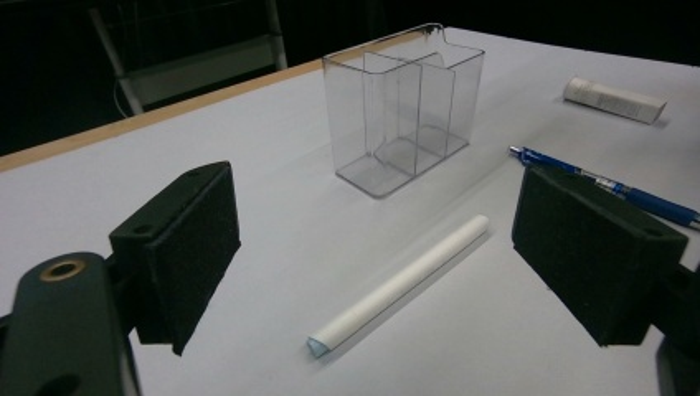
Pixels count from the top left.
<question>From the camera's point of view, is the short white cylinder at [614, 99] or the blue pen at [654, 205] farther away? Reply in plain English.</question>
<answer>I'd go with the short white cylinder.</answer>
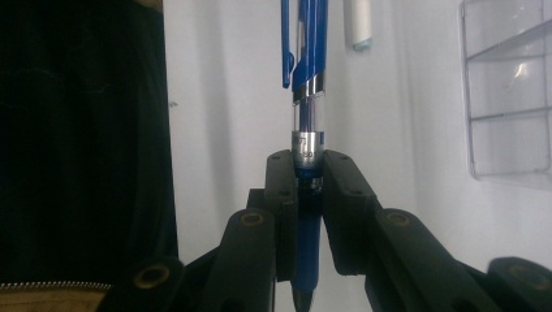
<question>From the camera's point of view, is the pen at [306, 65] or the spot at pixel [274, 55] farther away? Reply in plain English.</question>
<answer>I'd go with the spot at pixel [274, 55].</answer>
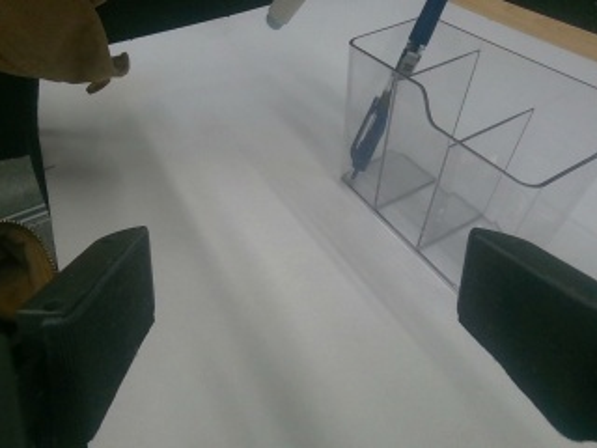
<question>From the camera's point of view, is the spot at pixel [375, 172] or the spot at pixel [81, 139] farther away? Reply in plain English.</question>
<answer>I'd go with the spot at pixel [81, 139].</answer>
